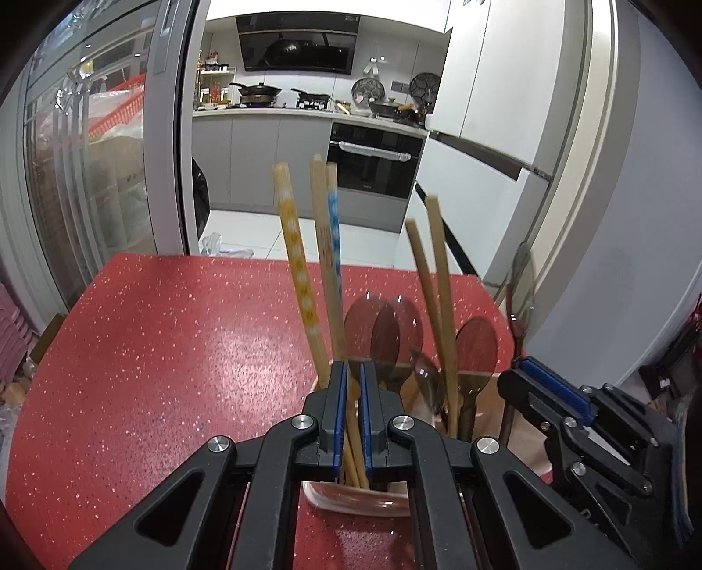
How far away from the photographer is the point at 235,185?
1.684 m

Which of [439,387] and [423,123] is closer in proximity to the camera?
[439,387]

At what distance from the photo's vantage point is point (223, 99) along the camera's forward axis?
5.061 feet

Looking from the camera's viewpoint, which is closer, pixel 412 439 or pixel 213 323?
pixel 412 439

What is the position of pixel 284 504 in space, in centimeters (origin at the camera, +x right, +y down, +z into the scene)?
(-1.6, 4.7, 4.8)

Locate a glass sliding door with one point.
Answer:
[110, 176]

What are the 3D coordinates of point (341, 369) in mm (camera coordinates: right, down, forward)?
(-5, 29, 111)

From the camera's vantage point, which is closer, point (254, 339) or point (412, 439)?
point (412, 439)

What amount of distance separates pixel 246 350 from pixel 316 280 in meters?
0.170

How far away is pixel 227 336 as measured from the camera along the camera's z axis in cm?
30.5

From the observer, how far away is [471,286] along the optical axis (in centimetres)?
49.1

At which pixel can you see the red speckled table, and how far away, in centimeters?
(176, 351), 27.0 centimeters

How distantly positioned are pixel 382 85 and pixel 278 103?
0.797 m

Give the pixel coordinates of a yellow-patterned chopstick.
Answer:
(299, 272)

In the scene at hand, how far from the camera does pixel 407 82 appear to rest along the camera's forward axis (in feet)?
5.169

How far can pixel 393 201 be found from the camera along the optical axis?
176.5 centimetres

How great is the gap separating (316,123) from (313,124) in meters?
0.019

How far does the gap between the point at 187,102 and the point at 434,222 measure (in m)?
0.445

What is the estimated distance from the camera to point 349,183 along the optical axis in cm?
168.8

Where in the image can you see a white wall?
(636,219)

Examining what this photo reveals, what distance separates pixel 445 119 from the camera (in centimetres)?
84.4

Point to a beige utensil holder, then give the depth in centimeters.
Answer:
(487, 395), 17.0 centimeters
